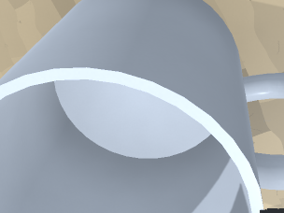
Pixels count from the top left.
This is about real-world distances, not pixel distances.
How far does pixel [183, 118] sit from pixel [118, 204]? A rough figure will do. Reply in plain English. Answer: It's about 5 cm.
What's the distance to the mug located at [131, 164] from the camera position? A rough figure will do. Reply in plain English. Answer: Close to 23 cm.
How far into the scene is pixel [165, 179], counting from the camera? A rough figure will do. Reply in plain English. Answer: I'd say 21 cm.
